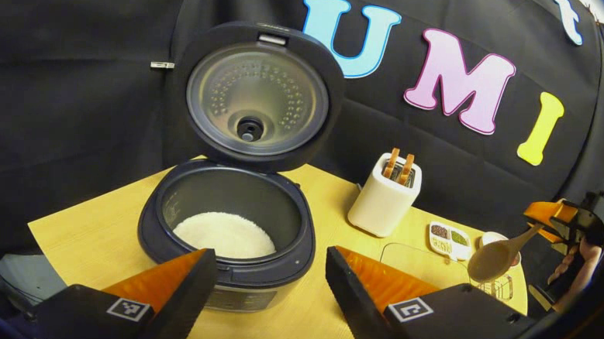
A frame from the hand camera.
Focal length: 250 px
[request] How far from the camera would you say the rice cooker near (229, 242) is? I need it in millimetres. Roughly is fine. Just the number.
[reply] 378
[request] I want to know how far pixel (139, 290) is from the camera. I need it in millimetres. Roughly is fine. Just the number.
[reply] 81
[request] How far away from the viewer does the white chopstick holder near (383, 201) sit? I need it in millimetres. Roughly is fine. Just the number.
[reply] 542
[request] The white chopstick holder near (383, 201) from the rice cooker near (229, 242), distance? I need it in millimetres. Roughly is fine. Just the number.
[reply] 345
[request] Find the depth of pixel (325, 316). I need it in millimetres. Roughly is fine. Just the number.
[reply] 343
[request] Identify whichever of pixel (88, 59) and pixel (150, 1) lies farther from the camera.
[reply] pixel (150, 1)
[request] Pixel (462, 155) closer than 1000 mm to the lens? Yes or no?
[reply] yes
[request] how much further back is pixel (466, 126) compared to pixel (362, 268)
I need it in millimetres. Roughly is fine. Just the number.
[reply] 577
